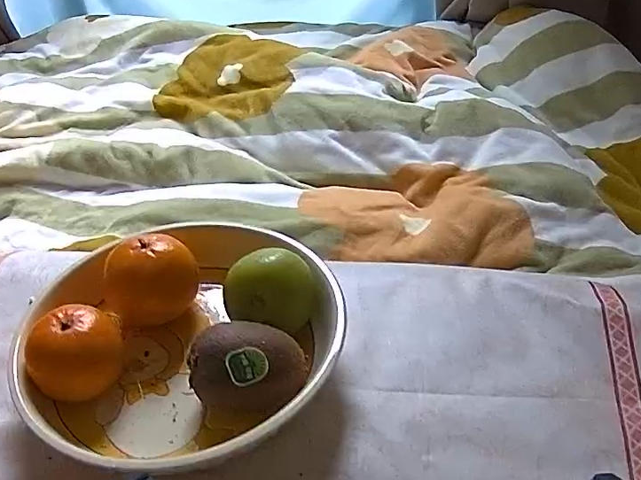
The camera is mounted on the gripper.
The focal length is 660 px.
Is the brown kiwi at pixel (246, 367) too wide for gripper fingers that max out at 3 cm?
yes
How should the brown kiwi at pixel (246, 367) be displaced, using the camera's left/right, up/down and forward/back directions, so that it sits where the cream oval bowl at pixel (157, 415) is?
left: 5.6 cm, then down: 2.9 cm, then forward: 2.5 cm
